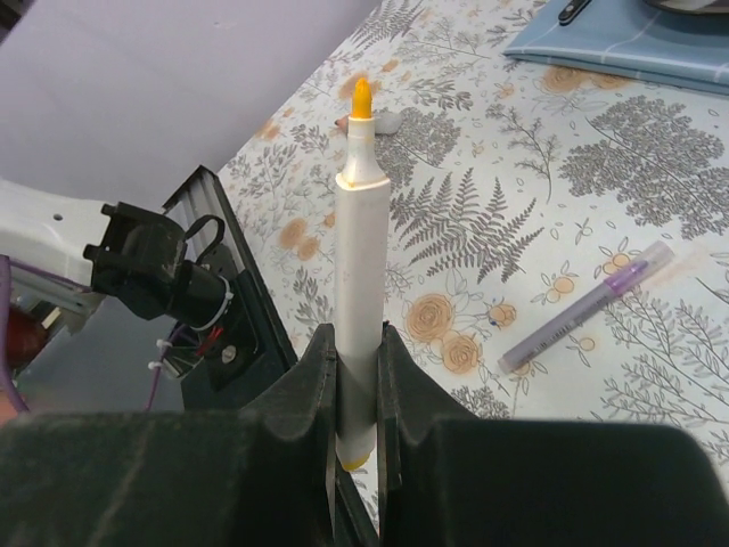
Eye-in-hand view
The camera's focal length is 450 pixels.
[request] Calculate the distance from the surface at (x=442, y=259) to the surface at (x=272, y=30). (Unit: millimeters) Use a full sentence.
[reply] The actual distance between the surface at (x=442, y=259) and the surface at (x=272, y=30) is close to 481 millimeters.
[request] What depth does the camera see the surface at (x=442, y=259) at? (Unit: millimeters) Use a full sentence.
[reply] From where the picture was taken, the surface at (x=442, y=259) is about 359 millimeters away.
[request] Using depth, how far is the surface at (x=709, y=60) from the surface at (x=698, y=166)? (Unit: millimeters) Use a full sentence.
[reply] The direct distance between the surface at (x=709, y=60) and the surface at (x=698, y=166) works out to 78 millimeters.
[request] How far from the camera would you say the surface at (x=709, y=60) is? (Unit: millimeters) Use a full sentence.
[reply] Looking through the camera, the surface at (x=709, y=60) is about 293 millimeters away.
